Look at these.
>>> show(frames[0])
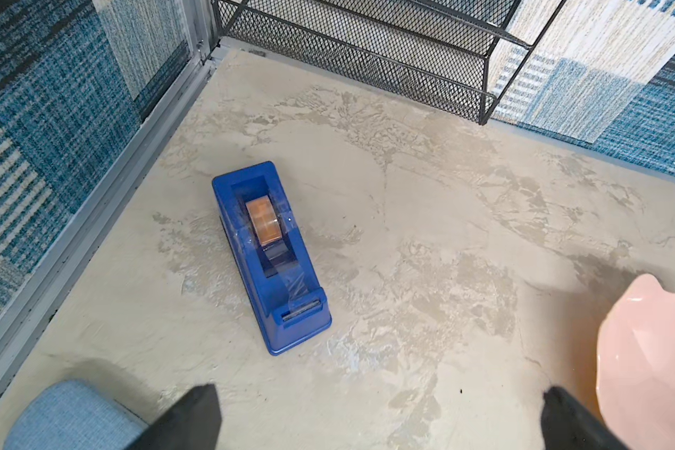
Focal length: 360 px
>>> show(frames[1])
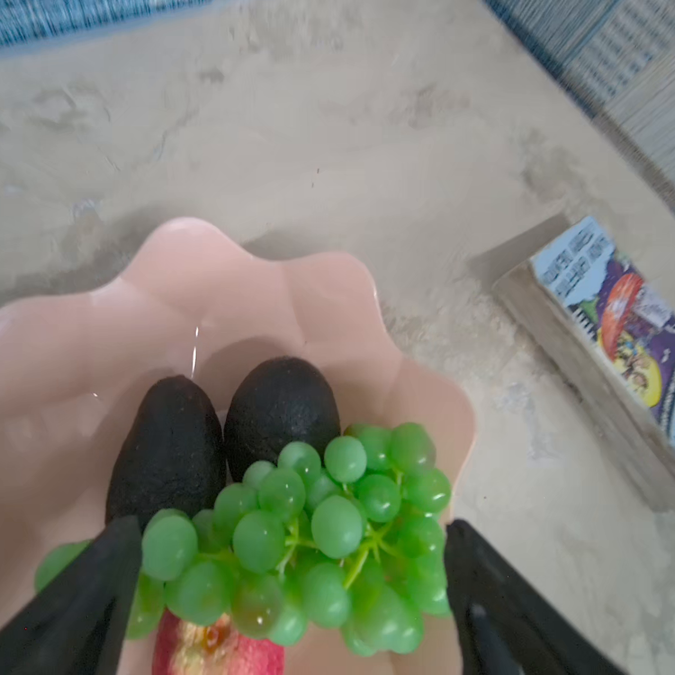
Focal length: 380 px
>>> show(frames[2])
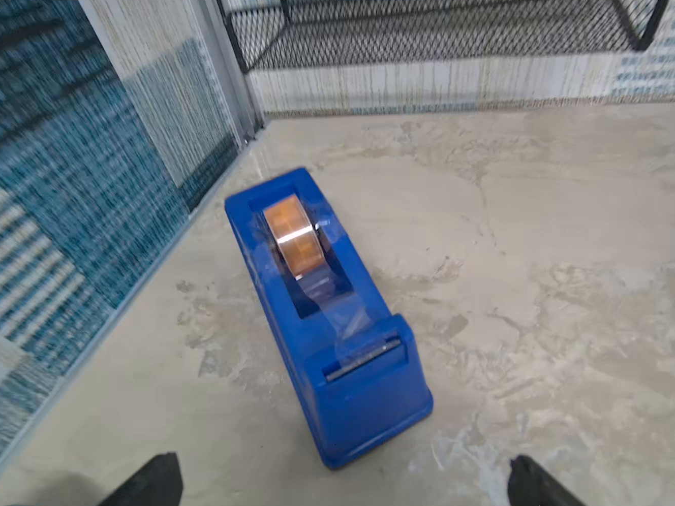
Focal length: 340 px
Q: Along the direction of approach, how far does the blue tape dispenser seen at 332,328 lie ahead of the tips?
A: ~74 mm
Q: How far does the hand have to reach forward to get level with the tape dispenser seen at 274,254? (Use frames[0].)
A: ~205 mm
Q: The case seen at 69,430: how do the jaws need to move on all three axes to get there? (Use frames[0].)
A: left: 206 mm, down: 147 mm, forward: 91 mm
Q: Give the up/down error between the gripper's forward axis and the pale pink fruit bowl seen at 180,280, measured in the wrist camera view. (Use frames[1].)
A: up: 12 mm
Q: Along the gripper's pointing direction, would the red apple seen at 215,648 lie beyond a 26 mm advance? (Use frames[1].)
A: no
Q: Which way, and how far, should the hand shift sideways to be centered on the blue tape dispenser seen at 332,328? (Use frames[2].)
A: left: 5 mm
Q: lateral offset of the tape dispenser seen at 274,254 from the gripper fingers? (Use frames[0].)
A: left: 92 mm
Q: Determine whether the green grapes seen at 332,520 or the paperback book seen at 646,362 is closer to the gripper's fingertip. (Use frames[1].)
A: the green grapes
